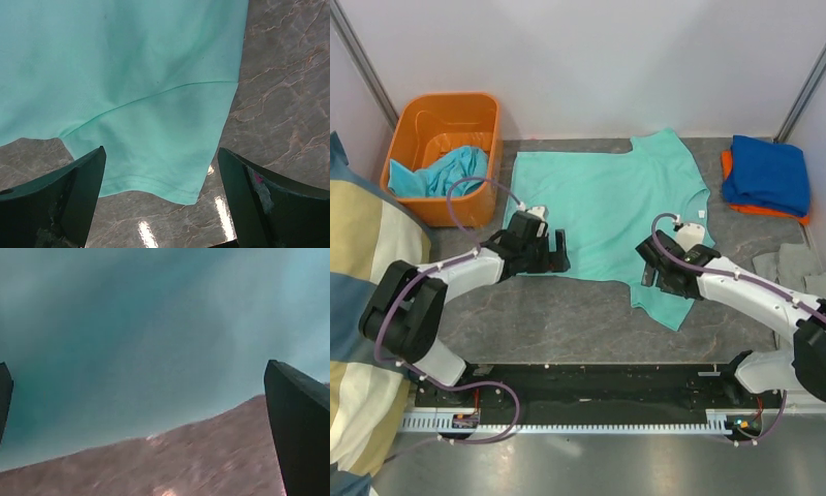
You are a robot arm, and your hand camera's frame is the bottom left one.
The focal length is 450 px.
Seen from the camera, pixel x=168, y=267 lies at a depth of 16.7 cm.
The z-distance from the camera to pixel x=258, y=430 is 21.3 cm.
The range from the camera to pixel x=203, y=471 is 20.9 cm.
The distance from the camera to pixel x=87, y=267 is 15.5 cm.
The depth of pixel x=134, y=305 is 16.7 cm.
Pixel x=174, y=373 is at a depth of 18.4 cm.
